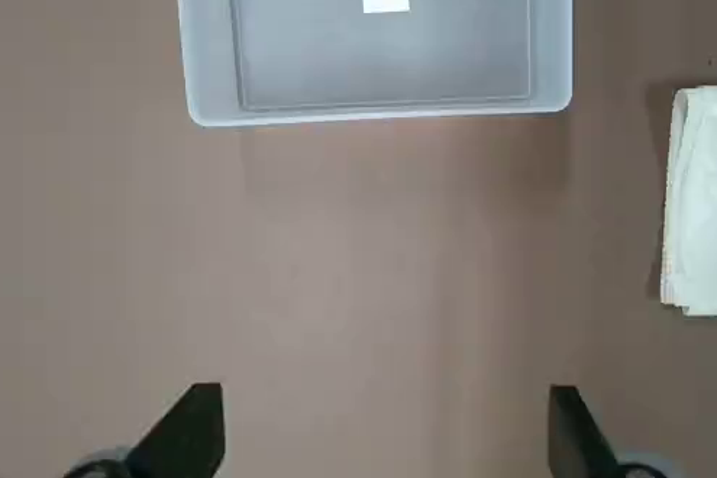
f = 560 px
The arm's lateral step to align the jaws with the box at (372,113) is 1.4 inches to the left.
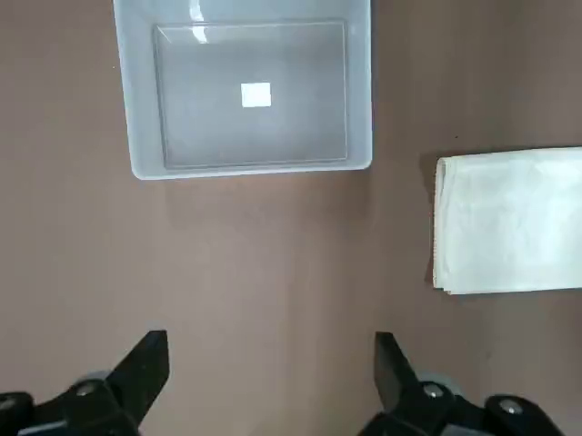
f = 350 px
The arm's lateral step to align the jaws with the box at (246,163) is 2.9 inches to the left.
